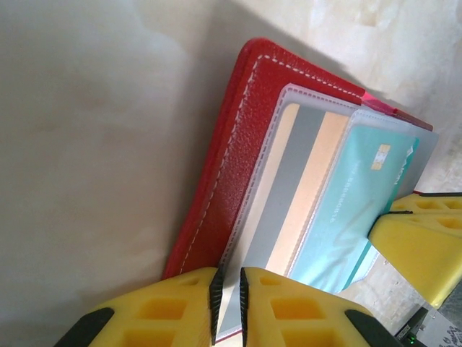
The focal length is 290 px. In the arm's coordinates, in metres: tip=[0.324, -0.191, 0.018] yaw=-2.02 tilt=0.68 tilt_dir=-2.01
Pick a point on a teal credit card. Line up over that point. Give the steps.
Teal credit card: at (374, 160)
Going straight down, the gripper lands at: (228, 279)
Offset right in the image ≈ 0.070 m
Offset up in the image ≈ 0.027 m
Image right, in the arm's axes = (cos(yaw), sin(yaw)) = (cos(-2.02), sin(-2.02)) = (-0.434, -0.901)
Image up, in the arm's axes = (-sin(yaw), cos(yaw)) = (0.901, -0.434)
Move = offset right · image right + offset up · image up = 0.070 · (-0.434, -0.901) + 0.027 · (0.901, -0.434) = (-0.006, -0.075) m
Target = tip + move = (0.324, -0.191) + (-0.006, -0.075) = (0.318, -0.266) m
Distance to move = √((-0.006)² + (-0.075)²) = 0.075 m
Lined up already (within 0.02 m)? 0.075 ≥ 0.02, so no
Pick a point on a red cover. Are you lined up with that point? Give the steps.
Red cover: at (265, 68)
Going straight down, the gripper lands at: (228, 279)
Offset right in the image ≈ 0.005 m
Offset up in the image ≈ 0.065 m
Image right, in the arm's axes = (cos(yaw), sin(yaw)) = (cos(-2.02), sin(-2.02)) = (-0.434, -0.901)
Image up, in the arm's axes = (-sin(yaw), cos(yaw)) = (0.901, -0.434)
Move = offset right · image right + offset up · image up = 0.005 · (-0.434, -0.901) + 0.065 · (0.901, -0.434) = (0.056, -0.033) m
Target = tip + move = (0.324, -0.191) + (0.056, -0.033) = (0.380, -0.224) m
Distance to move = √(0.056² + (-0.033)²) = 0.065 m
Lined up (within 0.02 m)? 0.065 ≥ 0.02, so no
